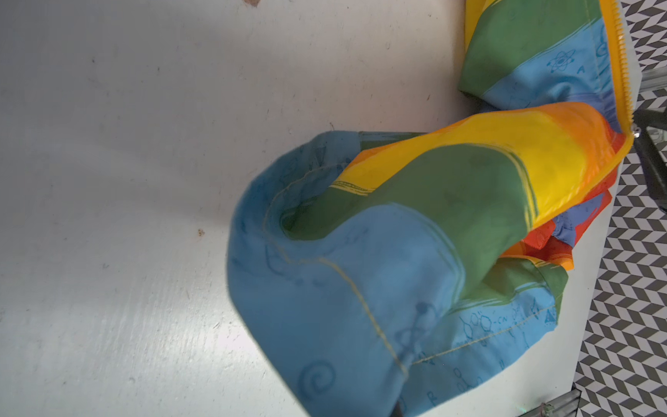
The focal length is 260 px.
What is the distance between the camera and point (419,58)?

about 23.0 cm

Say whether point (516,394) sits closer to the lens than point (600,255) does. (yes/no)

yes

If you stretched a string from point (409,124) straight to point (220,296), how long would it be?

about 19.3 cm

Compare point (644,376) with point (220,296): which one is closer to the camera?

point (220,296)

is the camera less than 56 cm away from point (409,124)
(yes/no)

yes

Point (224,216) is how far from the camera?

about 15.9 cm

